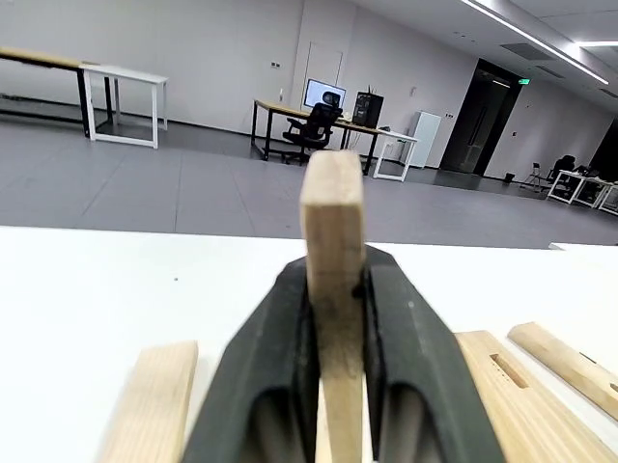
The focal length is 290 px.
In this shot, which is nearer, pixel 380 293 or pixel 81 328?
pixel 380 293

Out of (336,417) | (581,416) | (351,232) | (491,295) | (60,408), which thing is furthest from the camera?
(491,295)

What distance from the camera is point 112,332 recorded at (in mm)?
262

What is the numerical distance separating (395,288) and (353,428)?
2.21 inches

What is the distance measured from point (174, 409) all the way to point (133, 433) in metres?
0.024

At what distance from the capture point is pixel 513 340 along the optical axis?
0.359 m

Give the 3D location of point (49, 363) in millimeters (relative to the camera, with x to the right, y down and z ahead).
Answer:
(-207, 89, 222)

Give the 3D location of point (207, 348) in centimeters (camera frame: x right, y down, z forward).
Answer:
(-10.3, 9.3, 26.6)

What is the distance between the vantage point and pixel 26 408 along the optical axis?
0.623 feet

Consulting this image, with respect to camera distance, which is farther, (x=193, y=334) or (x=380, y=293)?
(x=193, y=334)

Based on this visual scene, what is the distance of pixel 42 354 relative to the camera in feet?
0.746

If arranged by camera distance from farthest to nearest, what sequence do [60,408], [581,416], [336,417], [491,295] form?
[491,295] → [581,416] → [60,408] → [336,417]

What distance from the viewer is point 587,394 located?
291mm

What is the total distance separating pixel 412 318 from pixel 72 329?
31.0 cm

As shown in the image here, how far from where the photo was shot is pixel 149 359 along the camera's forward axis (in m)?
0.218

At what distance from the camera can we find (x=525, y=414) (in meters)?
0.230

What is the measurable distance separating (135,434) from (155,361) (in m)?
0.052

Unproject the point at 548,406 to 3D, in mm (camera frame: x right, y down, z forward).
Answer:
(190, 133, 241)

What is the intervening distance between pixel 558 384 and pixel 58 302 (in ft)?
1.666

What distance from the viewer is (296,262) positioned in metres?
0.083

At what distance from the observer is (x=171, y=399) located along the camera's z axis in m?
0.196

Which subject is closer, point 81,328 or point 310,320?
point 310,320
